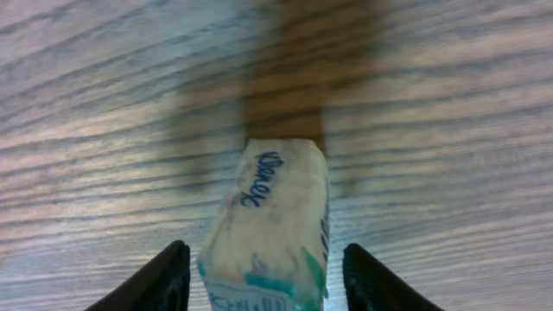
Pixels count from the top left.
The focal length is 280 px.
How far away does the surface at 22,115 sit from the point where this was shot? 9.4 centimeters
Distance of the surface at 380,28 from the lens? 7.7 centimeters
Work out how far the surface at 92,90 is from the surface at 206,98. 3.7 centimeters
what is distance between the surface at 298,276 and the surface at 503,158 9.1 centimeters
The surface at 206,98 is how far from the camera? 8.9 centimeters
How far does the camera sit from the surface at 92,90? 8.9 centimeters
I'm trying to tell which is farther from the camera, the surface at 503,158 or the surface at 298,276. The surface at 503,158
